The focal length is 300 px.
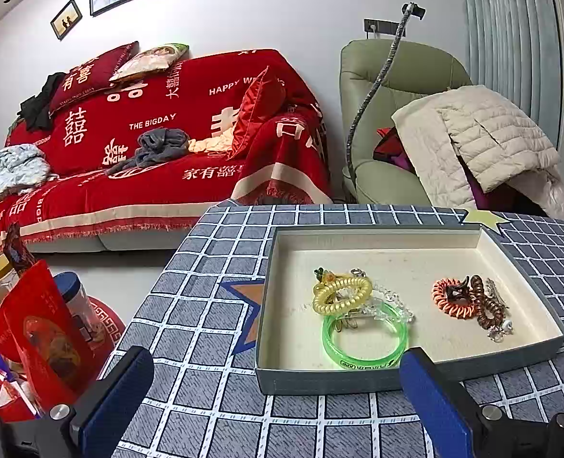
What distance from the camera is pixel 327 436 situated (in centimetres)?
16.7

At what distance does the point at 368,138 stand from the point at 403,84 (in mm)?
380

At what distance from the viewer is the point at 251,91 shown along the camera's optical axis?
3.545 ft

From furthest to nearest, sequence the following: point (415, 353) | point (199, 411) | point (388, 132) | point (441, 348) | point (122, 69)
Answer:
point (122, 69), point (388, 132), point (441, 348), point (199, 411), point (415, 353)

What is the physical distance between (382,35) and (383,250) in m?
1.72

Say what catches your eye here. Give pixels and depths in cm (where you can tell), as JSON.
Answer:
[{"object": "translucent green bangle", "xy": [365, 339]}, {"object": "green armchair", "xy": [384, 122], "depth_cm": 114.6}, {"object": "red throw", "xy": [157, 161], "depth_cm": 123.0}, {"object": "yellow coiled hair tie", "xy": [342, 289]}, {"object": "orange coiled tie", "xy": [449, 297]}, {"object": "clear beaded chain", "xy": [393, 303]}]

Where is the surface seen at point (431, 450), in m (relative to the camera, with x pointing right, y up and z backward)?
(0.106, -0.149, -0.144)

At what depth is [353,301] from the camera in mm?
239

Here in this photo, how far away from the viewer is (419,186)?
0.72m

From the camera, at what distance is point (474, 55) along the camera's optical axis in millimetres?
1311

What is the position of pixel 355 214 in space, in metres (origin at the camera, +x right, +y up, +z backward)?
(0.117, 0.024, -0.466)

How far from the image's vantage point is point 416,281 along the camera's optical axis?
309 millimetres

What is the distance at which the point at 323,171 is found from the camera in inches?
37.83

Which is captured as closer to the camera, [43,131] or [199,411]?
[199,411]

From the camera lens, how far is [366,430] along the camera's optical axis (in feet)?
0.55

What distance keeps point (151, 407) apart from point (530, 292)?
15.36 inches

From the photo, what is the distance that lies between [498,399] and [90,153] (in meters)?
2.09

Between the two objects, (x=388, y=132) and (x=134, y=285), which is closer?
(x=388, y=132)
